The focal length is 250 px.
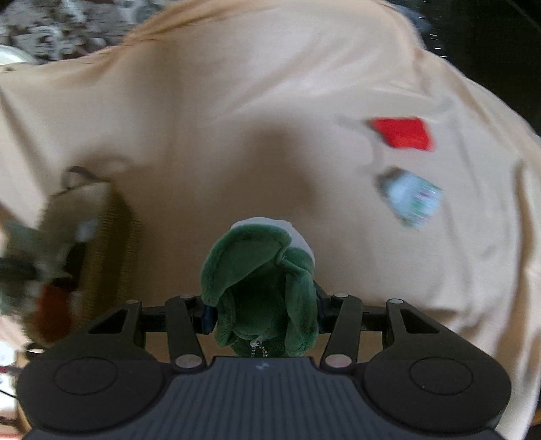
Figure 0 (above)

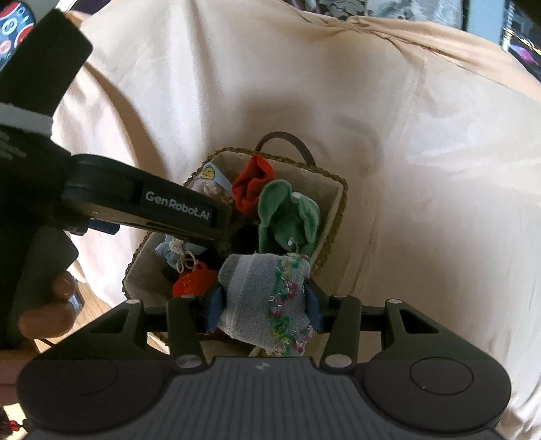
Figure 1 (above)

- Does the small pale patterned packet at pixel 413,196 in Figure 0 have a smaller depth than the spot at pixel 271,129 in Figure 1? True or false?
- True.
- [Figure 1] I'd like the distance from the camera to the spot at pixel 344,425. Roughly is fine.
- Roughly 3cm.
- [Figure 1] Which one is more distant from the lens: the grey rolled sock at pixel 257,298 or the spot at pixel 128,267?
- The spot at pixel 128,267.
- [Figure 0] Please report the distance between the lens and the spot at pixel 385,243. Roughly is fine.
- Roughly 28cm.
